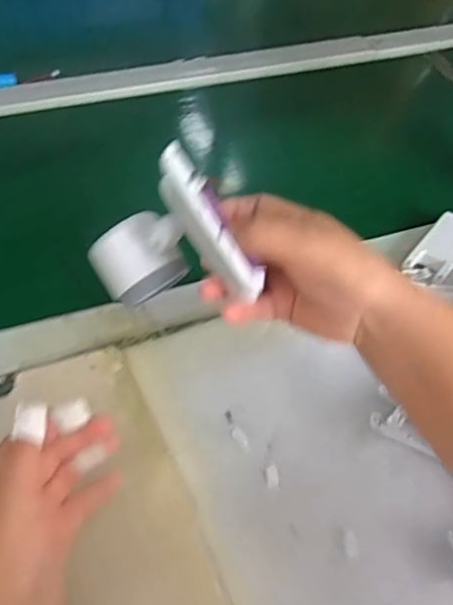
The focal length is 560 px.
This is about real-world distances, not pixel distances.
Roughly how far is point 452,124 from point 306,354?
47.9 cm

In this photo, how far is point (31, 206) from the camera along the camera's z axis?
3.578 feet

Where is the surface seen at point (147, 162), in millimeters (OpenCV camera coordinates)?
(-162, -271, 1128)

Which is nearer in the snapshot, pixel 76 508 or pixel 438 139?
pixel 76 508

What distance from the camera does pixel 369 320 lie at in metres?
0.334

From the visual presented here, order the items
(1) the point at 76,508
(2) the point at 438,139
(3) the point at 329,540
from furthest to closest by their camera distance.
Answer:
(2) the point at 438,139 > (3) the point at 329,540 > (1) the point at 76,508

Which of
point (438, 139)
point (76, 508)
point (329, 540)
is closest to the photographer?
point (76, 508)

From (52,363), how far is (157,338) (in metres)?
0.089

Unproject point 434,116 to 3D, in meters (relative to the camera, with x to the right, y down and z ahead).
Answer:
(0.266, -0.238, 0.811)

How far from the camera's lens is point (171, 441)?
16.15 inches

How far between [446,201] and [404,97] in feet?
0.502

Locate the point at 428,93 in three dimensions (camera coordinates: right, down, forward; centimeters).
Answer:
(25.7, -26.7, 81.0)

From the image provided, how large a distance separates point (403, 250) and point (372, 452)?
8.27 inches

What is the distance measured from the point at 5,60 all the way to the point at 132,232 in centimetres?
70.8

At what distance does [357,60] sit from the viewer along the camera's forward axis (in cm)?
81.1

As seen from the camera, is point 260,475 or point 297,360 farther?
point 297,360

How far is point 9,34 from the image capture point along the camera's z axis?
0.916 metres

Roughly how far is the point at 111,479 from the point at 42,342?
0.152 m

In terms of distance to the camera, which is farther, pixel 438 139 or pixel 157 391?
pixel 438 139

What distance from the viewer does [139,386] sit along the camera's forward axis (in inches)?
17.04

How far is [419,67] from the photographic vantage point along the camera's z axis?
818 mm

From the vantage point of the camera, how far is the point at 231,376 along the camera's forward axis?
0.452 metres

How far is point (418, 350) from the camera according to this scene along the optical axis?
12.87 inches
